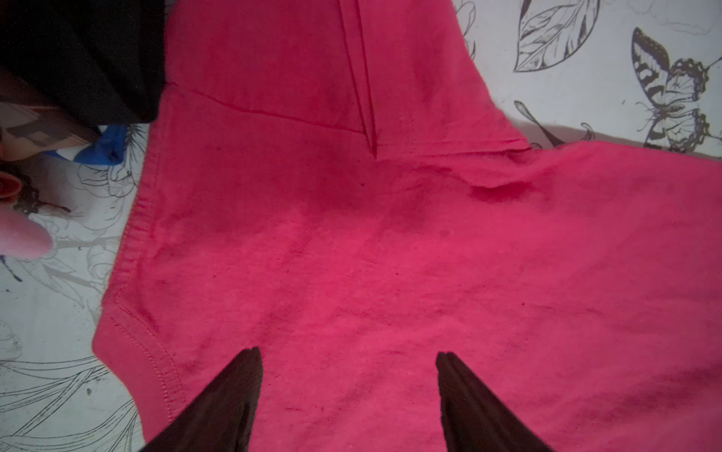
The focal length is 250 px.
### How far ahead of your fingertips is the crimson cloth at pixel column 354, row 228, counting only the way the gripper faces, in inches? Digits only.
2.8

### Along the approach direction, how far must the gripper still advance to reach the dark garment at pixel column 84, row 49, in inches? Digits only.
2.4

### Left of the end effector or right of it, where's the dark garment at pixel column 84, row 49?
left

